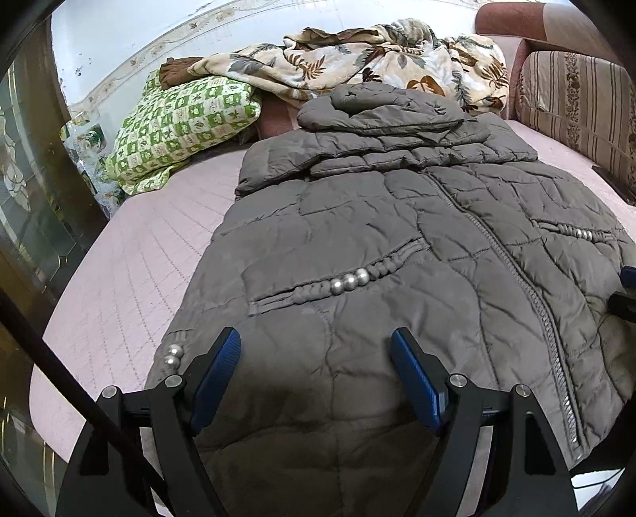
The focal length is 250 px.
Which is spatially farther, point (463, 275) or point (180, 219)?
point (180, 219)

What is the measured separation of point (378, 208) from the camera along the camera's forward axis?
0.215 metres

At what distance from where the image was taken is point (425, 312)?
128 millimetres

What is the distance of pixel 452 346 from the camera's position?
10.7cm

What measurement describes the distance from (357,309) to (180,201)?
1.531 feet

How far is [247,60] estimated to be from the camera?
440 mm

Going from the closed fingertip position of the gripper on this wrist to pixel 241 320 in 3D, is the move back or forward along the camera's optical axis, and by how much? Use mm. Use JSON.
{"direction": "forward", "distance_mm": 22}

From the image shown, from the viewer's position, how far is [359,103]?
0.310 meters

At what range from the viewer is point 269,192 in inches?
11.06

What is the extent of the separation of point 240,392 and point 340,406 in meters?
0.054

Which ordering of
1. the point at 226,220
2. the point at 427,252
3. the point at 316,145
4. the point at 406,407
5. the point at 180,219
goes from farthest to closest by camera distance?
the point at 180,219 > the point at 316,145 > the point at 226,220 > the point at 427,252 > the point at 406,407

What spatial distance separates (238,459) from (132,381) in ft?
0.487

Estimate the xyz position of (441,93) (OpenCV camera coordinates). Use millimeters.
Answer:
(335, -465, 475)

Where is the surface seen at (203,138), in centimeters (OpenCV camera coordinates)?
(-28.8, -32.5, 51.7)

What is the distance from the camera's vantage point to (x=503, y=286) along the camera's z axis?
0.121 m

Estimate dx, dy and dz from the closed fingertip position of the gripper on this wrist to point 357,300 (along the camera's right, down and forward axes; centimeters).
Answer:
(2.6, -1.3, 2.2)

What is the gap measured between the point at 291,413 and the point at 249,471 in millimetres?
39

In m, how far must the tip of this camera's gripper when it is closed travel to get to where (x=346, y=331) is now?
0.019

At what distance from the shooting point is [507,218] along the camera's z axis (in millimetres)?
167

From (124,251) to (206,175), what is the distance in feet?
0.866

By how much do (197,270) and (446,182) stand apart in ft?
0.902

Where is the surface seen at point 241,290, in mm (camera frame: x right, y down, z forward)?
(-56, 18, 174)

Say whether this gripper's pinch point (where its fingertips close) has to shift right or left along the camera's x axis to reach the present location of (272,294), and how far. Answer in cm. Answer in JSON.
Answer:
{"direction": "left", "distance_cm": 3.0}

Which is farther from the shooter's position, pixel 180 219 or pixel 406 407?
pixel 180 219

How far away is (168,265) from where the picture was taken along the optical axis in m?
0.280

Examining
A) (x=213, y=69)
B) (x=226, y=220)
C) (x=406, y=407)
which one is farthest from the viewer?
(x=213, y=69)

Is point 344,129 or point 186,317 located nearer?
point 186,317
